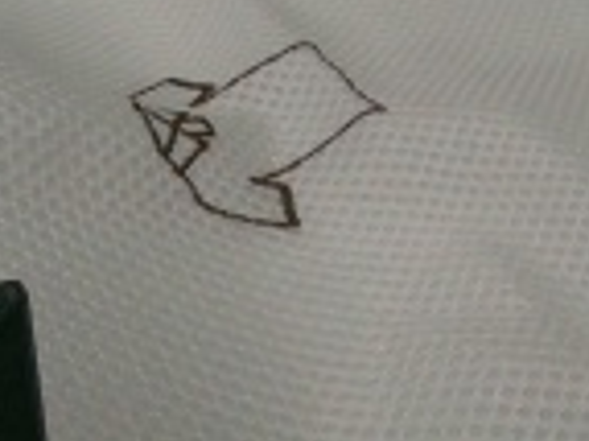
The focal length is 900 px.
The small brown drawing located at (249, 133) has a depth from the camera of 22.2 centimeters.
Checking pixel (55, 171) against pixel (179, 80), the one with less depth is pixel (55, 171).
The nearer to the camera, of pixel (397, 55) and pixel (335, 410), is pixel (335, 410).
